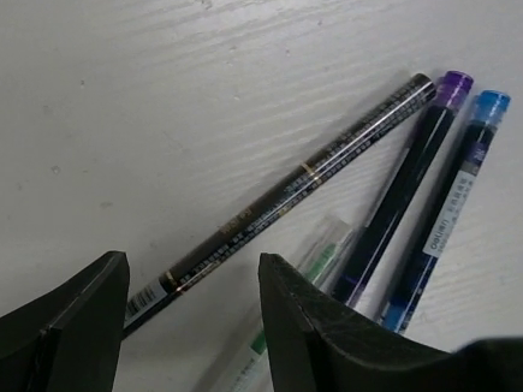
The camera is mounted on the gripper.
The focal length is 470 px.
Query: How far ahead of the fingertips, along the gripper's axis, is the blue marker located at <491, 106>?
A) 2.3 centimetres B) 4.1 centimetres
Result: B)
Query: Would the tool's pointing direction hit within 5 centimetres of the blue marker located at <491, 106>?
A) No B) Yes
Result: A)
